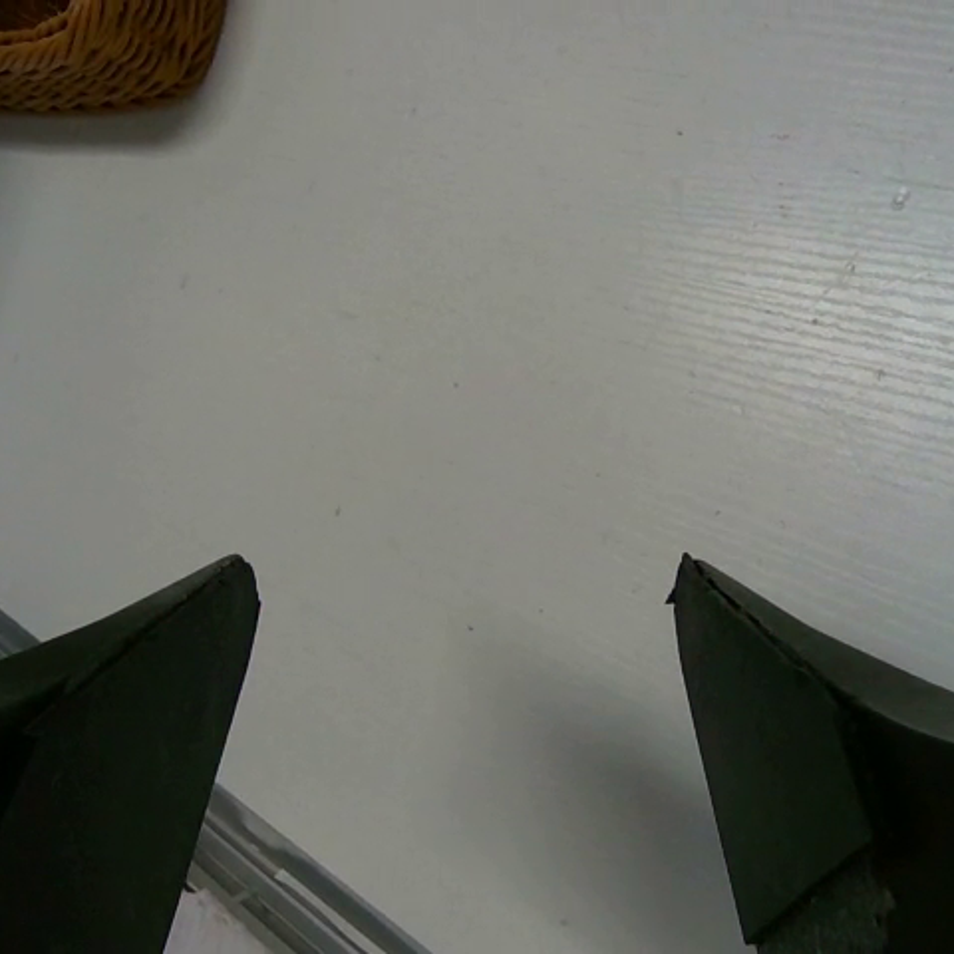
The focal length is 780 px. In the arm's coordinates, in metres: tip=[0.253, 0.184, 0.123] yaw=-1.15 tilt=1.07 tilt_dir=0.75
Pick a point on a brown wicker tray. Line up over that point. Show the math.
Brown wicker tray: pixel (4, 54)
Spot straight below the gripper: (653, 572)
Gap right in the picture ≈ -0.261 m
Gap up in the picture ≈ 0.218 m
Picture right, in the arm's axes = (cos(yaw), sin(yaw)) = (cos(-1.15), sin(-1.15)) = (0.408, -0.913)
Picture up, in the arm's axes = (-sin(yaw), cos(yaw)) = (0.913, 0.408)
Move = gap right * picture right + gap up * picture up = -0.261 * (0.408, -0.913) + 0.218 * (0.913, 0.408) = (0.093, 0.327) m
New position = tip + move = (0.253, 0.184) + (0.093, 0.327) = (0.346, 0.511) m
Length of the move = sqrt(0.093^2 + 0.327^2) = 0.340 m
Lined up before moving (within 0.02 m)? 0.340 >= 0.02, so no
